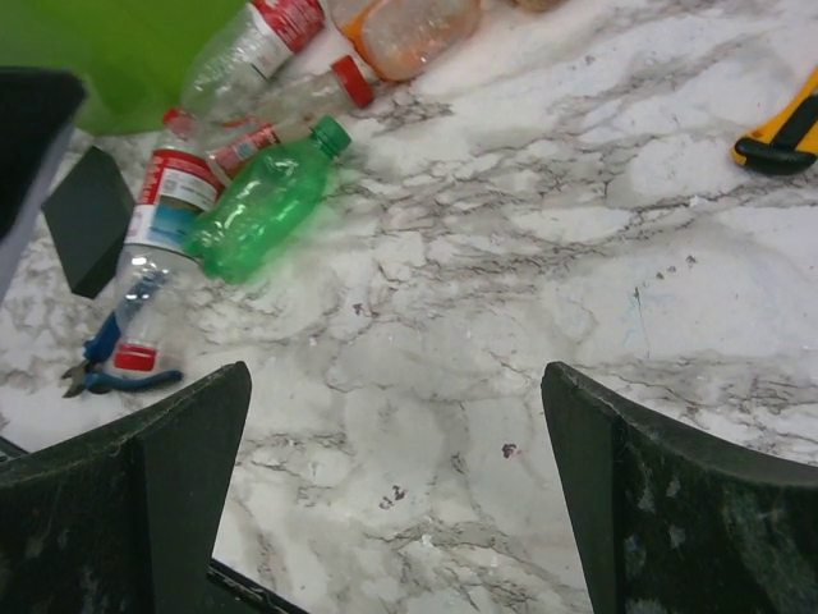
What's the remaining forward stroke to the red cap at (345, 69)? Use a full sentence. Looking down the gripper's axis, the fingertips are behind the red cap at (345, 69) by 32.9 cm.
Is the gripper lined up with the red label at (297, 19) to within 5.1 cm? nope
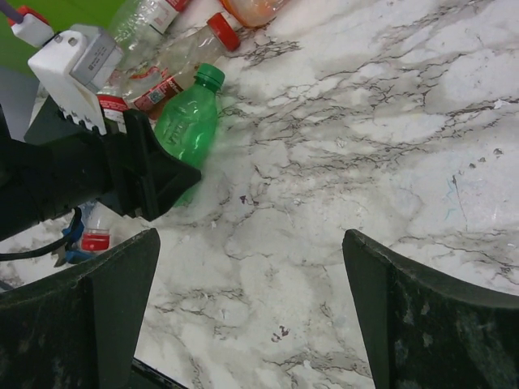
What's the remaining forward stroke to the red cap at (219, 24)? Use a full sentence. Looking down the gripper's axis, the fingertips are behind the red cap at (219, 24) by 28.5 cm.
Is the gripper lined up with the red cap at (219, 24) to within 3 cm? nope
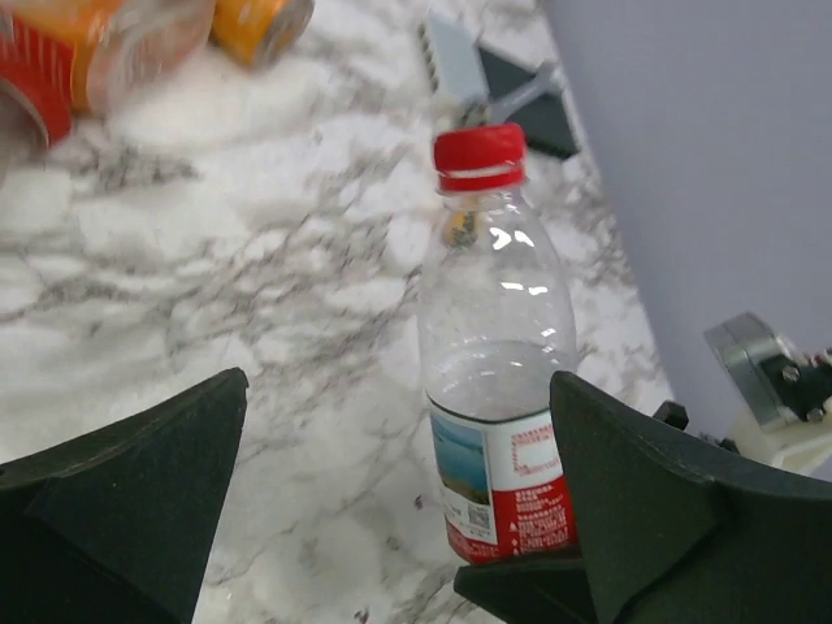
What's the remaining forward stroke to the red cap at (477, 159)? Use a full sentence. Looking down the gripper's axis, the fingertips are behind the red cap at (477, 159) by 7.4 cm.
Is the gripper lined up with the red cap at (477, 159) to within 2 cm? nope
